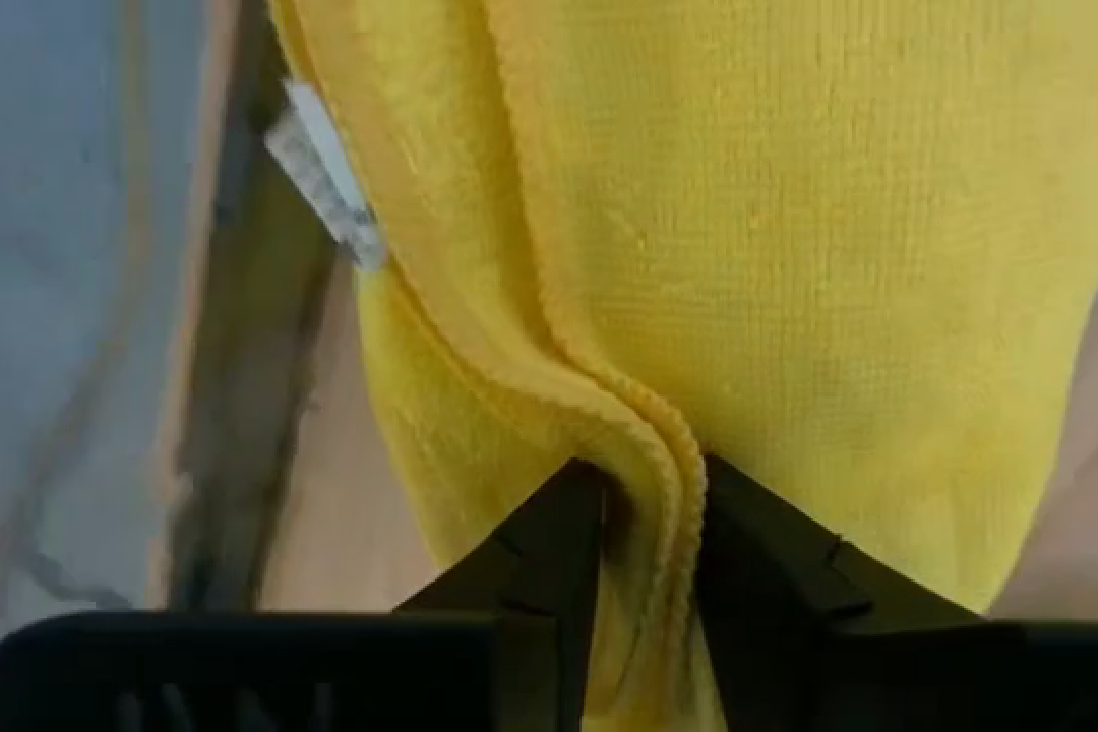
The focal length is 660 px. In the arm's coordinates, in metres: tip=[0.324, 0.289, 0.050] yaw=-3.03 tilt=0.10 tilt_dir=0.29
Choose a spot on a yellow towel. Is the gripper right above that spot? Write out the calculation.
Yellow towel: pixel (649, 440)
Going straight down, the gripper lands at: (650, 486)
Error right in the picture ≈ 0.000 m
Error up in the picture ≈ 0.017 m
Picture right, in the arm's axes = (cos(yaw), sin(yaw)) = (cos(-3.03), sin(-3.03)) = (-0.994, -0.111)
Picture up, in the arm's axes = (-sin(yaw), cos(yaw)) = (0.111, -0.994)
Move = error right × picture right + error up × picture up = 0.000 × (-0.994, -0.111) + 0.017 × (0.111, -0.994) = (0.002, -0.017) m
Goal = tip + move = (0.324, 0.289) + (0.002, -0.017) = (0.326, 0.272) m
Length of the move = √(0.002² + (-0.017)²) = 0.017 m
Lined up (within 0.02 m)? 0.017 < 0.02, so yes
